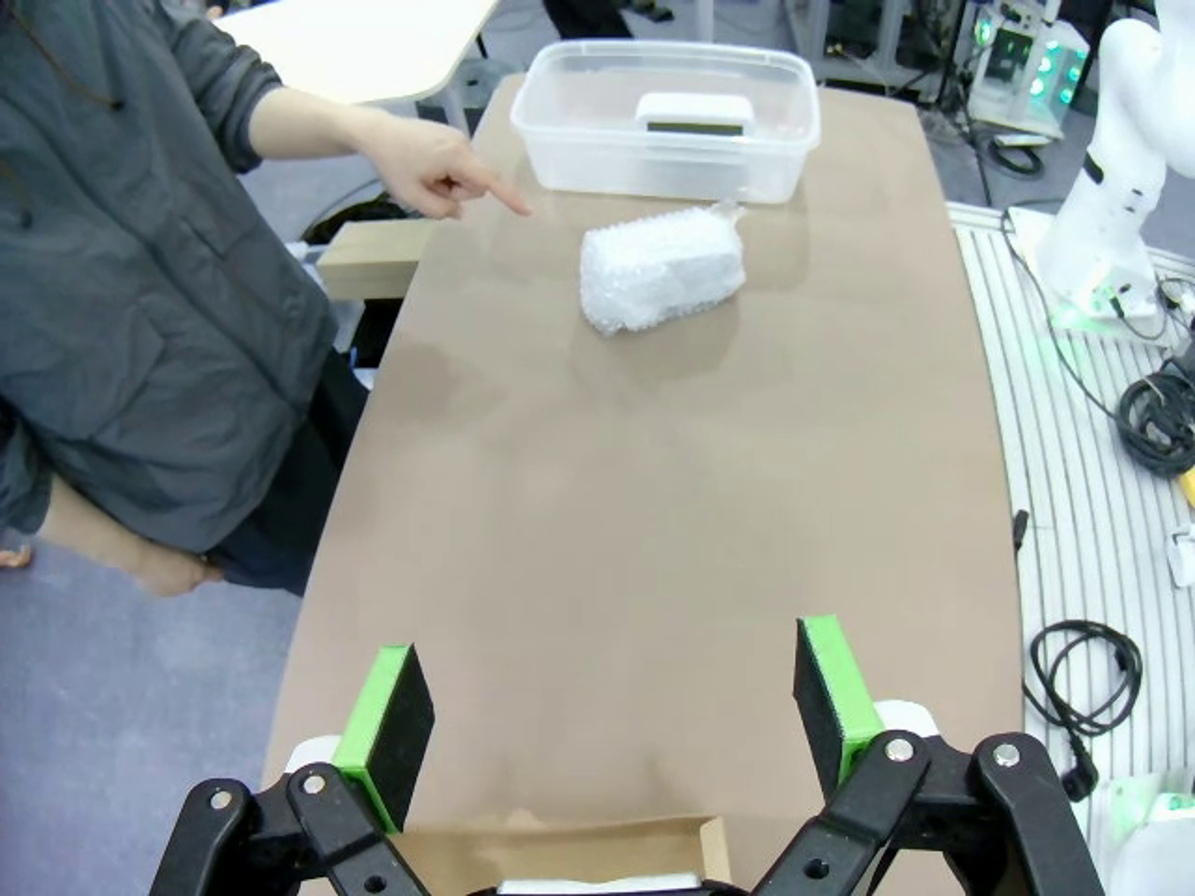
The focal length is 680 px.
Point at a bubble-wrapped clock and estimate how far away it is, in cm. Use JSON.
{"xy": [658, 275], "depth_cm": 57.8}
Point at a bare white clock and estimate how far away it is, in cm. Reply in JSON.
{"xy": [691, 112], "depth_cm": 69.5}
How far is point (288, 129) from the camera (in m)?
0.55
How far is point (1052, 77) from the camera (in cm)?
210.0
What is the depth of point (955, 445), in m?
0.56
